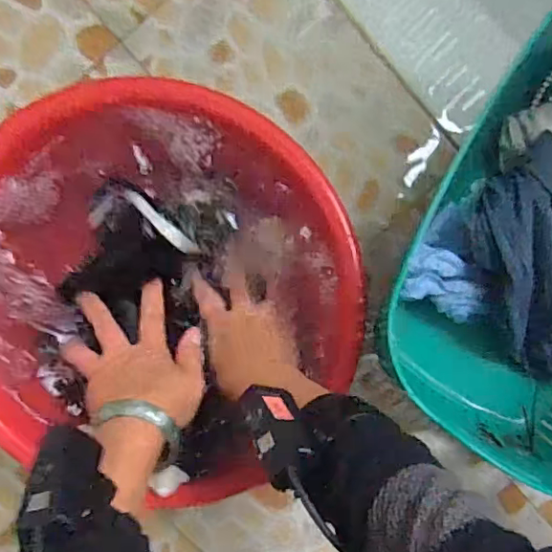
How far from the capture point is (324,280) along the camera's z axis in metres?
0.507

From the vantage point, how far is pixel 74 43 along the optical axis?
2.119 ft

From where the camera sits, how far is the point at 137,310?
21.14 inches

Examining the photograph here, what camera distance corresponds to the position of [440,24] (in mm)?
651

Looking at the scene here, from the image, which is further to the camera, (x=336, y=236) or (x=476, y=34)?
(x=476, y=34)

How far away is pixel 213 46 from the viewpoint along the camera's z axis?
646mm

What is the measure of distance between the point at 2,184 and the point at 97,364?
0.517 feet

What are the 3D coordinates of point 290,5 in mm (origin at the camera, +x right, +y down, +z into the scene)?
(22, -254, 641)

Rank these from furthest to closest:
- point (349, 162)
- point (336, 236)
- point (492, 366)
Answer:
point (349, 162), point (492, 366), point (336, 236)

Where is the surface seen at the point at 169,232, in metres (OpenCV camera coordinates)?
(-0.086, -0.028, 0.516)

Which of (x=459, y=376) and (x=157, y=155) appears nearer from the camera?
(x=157, y=155)

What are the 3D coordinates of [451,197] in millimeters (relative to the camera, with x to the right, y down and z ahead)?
(169, -68, 547)

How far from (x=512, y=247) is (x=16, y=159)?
0.427 meters

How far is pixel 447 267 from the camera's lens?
541mm

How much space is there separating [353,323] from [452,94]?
30.2cm

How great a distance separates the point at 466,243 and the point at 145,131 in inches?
11.70

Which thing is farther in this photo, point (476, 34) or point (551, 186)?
point (476, 34)

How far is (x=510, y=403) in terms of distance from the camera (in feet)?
1.804

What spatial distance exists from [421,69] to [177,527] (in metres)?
0.554

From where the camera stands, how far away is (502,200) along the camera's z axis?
522 mm

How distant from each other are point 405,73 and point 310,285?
10.82 inches

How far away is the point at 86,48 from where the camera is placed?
25.49 inches

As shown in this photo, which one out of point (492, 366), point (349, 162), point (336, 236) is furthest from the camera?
point (349, 162)
